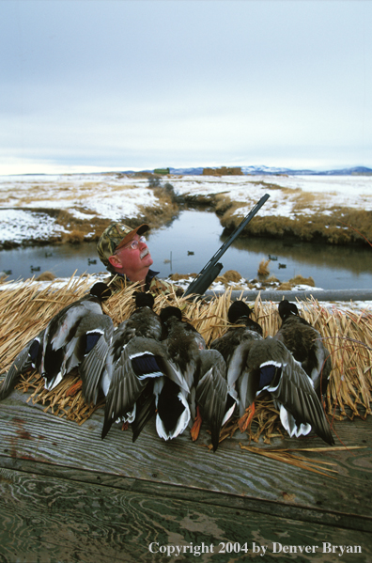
Query: Compute the depth of the camouflage cap in camera coordinates. [feet] Leave out the unit.
Result: 5.2
